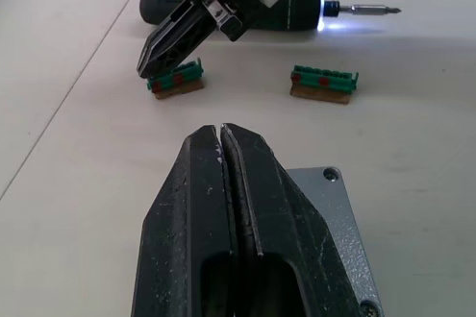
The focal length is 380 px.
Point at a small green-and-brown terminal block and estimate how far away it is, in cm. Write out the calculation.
Pixel: (183, 79)
Edge pixels: (152, 91), (203, 72)
Size in the image = sqrt((203 - 152)^2 + (91 - 72)^2) = 54 px
True size: about 4.3 cm
Depth = focal length * true size / size in the image = 380 * 4.3 / 54 = 30.3 cm
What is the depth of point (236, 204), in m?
0.07
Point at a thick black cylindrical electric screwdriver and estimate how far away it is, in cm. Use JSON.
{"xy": [300, 9], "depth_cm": 31.4}
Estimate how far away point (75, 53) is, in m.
0.36
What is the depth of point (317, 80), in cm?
27.2
